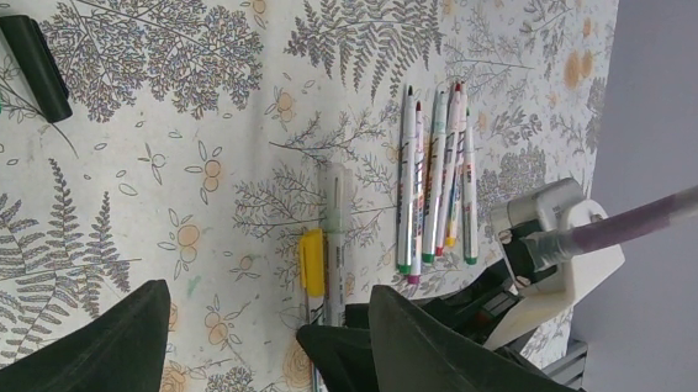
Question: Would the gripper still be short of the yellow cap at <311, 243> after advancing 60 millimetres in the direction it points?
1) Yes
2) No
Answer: 1) Yes

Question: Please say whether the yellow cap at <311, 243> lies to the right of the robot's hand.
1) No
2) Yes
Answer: 2) Yes

